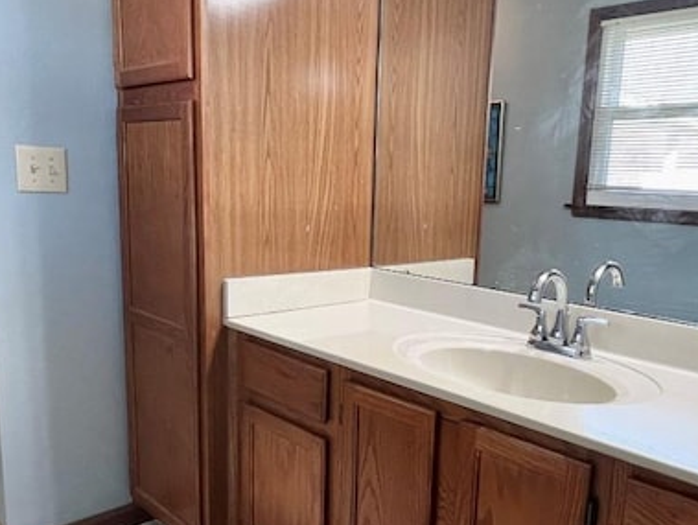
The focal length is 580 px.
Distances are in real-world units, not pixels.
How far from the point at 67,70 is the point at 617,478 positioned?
5.26ft

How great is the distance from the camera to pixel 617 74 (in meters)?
1.39

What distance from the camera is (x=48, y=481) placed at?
1659mm

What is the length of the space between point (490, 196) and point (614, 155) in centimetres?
33

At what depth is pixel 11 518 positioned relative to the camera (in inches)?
62.9

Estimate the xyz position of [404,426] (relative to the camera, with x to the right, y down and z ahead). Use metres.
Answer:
(0.11, 0.33, 1.18)

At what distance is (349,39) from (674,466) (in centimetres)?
135

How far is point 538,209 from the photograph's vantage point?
60.8 inches

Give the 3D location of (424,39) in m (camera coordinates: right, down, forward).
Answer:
(0.22, -0.67, 1.77)

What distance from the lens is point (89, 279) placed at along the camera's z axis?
168 cm

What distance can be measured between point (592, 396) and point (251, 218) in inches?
35.6

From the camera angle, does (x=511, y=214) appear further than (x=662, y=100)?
Yes

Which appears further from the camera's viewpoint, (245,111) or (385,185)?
(385,185)

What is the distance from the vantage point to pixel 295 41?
5.09 feet

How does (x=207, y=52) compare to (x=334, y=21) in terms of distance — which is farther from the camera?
(x=334, y=21)

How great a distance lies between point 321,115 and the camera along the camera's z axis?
1.65 metres

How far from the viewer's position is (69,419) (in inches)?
66.3

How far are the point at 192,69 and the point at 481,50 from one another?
80 cm

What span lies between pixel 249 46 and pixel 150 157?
40cm

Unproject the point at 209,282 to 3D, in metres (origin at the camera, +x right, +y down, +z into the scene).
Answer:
(-0.36, 0.05, 1.47)

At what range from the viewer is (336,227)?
1.75 meters
